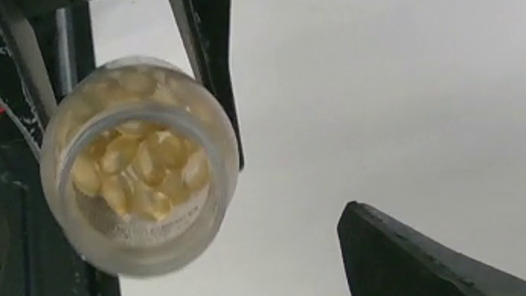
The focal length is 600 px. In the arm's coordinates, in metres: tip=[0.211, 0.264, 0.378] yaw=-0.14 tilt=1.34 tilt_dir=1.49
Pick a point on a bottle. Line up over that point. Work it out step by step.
Bottle: at (137, 164)
Where the gripper would land: (172, 215)
Error right in the picture ≈ -0.002 m
Error up in the picture ≈ 0.005 m
Picture right, in the arm's axes = (cos(yaw), sin(yaw)) = (cos(-0.14), sin(-0.14)) = (0.990, -0.140)
Picture up, in the arm's axes = (-sin(yaw), cos(yaw)) = (0.140, 0.990)
Move = error right · picture right + error up · picture up = -0.002 · (0.990, -0.140) + 0.005 · (0.140, 0.990) = (-0.001, 0.005) m
Goal = tip + move = (0.211, 0.264) + (-0.001, 0.005) = (0.210, 0.269) m
Distance to move = √((-0.001)² + 0.005²) = 0.005 m
Lined up already (within 0.02 m)? 0.005 < 0.02, so yes
